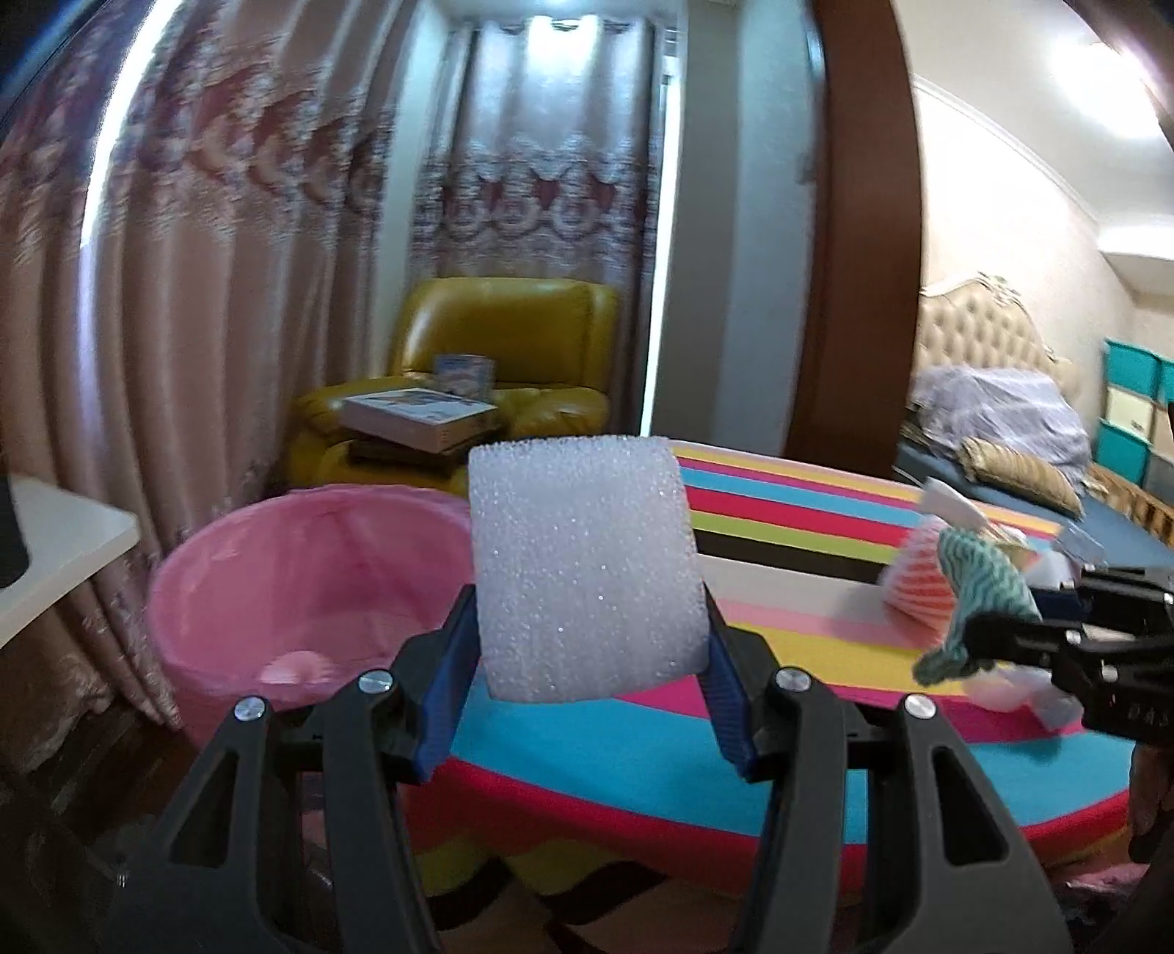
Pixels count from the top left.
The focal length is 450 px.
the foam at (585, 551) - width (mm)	50
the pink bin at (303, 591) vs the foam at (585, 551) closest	foam
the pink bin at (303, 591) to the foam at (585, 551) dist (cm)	35.8
